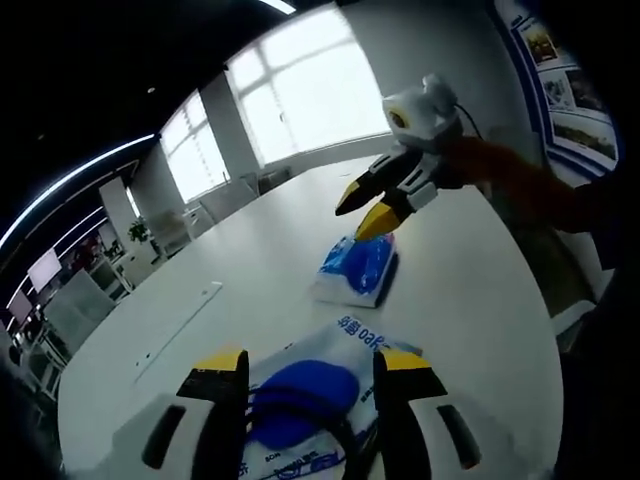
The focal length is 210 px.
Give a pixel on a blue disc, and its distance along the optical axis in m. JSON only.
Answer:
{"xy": [304, 385], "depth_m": 0.175}

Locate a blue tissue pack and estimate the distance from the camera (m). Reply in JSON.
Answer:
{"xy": [357, 268], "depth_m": 0.275}

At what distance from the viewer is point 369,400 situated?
0.15 metres

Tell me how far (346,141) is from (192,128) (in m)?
2.65

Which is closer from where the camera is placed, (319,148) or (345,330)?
(345,330)

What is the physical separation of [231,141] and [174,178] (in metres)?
2.01

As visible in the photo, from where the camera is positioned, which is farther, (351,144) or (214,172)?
(214,172)

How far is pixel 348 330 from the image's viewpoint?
217 mm

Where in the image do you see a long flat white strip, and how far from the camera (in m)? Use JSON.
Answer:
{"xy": [179, 325], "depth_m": 0.351}

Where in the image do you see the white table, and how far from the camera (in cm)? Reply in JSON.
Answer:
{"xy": [471, 300], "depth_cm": 20.5}

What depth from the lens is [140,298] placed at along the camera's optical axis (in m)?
0.56

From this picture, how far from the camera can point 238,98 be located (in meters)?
2.13

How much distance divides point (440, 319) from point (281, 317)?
215 millimetres

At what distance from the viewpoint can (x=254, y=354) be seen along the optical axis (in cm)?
24.8

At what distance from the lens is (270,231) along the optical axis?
638 millimetres

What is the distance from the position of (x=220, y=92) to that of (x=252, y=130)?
830 millimetres

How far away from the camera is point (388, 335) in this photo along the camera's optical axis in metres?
0.22

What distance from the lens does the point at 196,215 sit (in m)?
2.69

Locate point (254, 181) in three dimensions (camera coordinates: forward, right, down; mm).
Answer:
(1994, -636, -732)

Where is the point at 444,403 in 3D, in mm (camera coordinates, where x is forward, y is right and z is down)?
(53, 47, 55)

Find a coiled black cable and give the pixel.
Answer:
(300,412)

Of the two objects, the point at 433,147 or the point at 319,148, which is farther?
the point at 319,148
